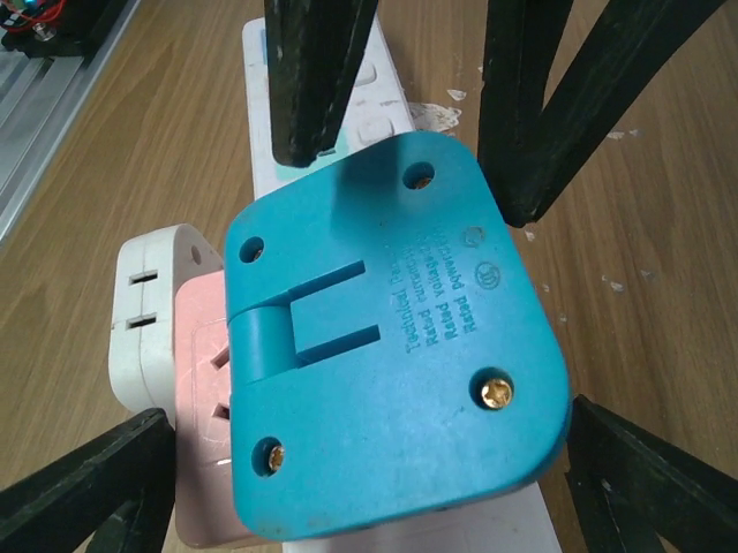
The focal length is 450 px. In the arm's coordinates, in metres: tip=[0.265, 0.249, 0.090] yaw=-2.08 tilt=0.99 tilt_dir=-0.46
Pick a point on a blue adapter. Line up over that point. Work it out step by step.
Blue adapter: at (400, 383)
Going straight down, the gripper lands at: (373, 433)
Error right in the picture ≈ 0.006 m
Error up in the picture ≈ -0.001 m
Picture right, in the arm's axes = (cos(yaw), sin(yaw)) = (cos(-2.08), sin(-2.08)) = (-0.487, -0.873)
Picture up, in the arm's axes = (-sin(yaw), cos(yaw)) = (0.873, -0.487)
Move = error right × picture right + error up × picture up = 0.006 × (-0.487, -0.873) + (-0.001) × (0.873, -0.487) = (-0.004, -0.005) m
Target = tip + move = (0.265, 0.249) + (-0.004, -0.005) = (0.261, 0.244) m
Distance to move = √((-0.004)² + (-0.005)²) = 0.006 m
Lined up already (within 0.02 m)? 0.006 < 0.02, so yes
